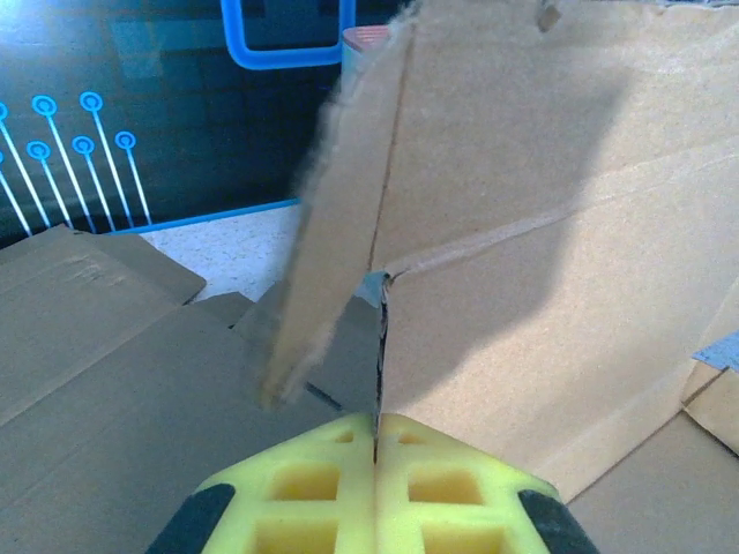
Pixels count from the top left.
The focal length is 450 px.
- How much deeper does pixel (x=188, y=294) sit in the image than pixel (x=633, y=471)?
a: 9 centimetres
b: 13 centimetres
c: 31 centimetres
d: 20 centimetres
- a: 9 centimetres
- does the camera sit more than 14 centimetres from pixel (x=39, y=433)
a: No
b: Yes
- b: Yes
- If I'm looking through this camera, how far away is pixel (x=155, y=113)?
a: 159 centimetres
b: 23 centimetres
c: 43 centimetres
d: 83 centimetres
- c: 43 centimetres
